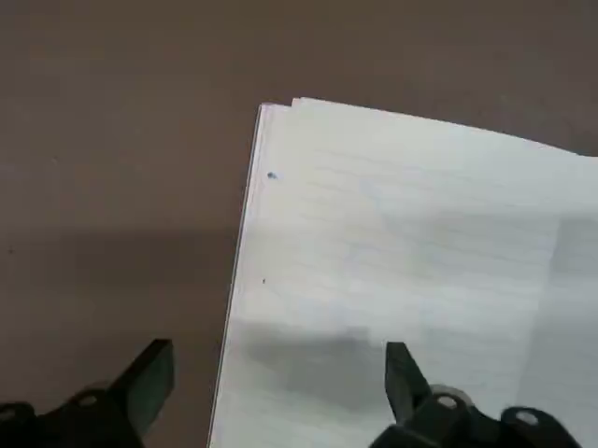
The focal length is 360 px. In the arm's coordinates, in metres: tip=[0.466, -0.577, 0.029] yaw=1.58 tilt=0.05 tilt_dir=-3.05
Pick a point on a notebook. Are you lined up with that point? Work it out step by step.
Notebook: at (439, 237)
Where the gripper would land: (285, 324)
Error right in the picture ≈ 0.075 m
Error up in the picture ≈ 0.045 m
Picture right, in the arm's axes = (cos(yaw), sin(yaw)) = (cos(1.58), sin(1.58)) = (-0.009, 1.000)
Picture up, in the arm's axes = (-sin(yaw), cos(yaw)) = (-1.000, -0.009)
Move = error right × picture right + error up × picture up = 0.075 × (-0.009, 1.000) + 0.045 × (-1.000, -0.009) = (-0.046, 0.075) m
Goal = tip + move = (0.466, -0.577) + (-0.046, 0.075) = (0.420, -0.502) m
Length of the move = √((-0.046)² + 0.075²) = 0.088 m
Lined up (within 0.02 m)? 0.088 ≥ 0.02, so no
